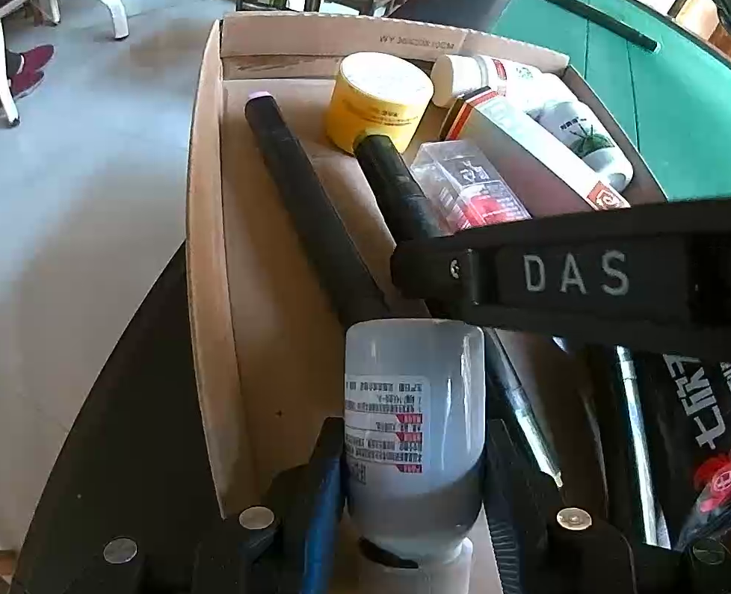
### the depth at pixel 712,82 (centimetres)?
~41.2 cm

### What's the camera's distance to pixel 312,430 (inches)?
~5.3 in

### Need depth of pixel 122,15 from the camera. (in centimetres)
~138.1 cm

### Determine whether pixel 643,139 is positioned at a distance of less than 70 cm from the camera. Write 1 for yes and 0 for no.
1

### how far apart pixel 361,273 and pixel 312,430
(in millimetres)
~51 mm

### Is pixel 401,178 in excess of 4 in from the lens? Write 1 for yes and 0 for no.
1

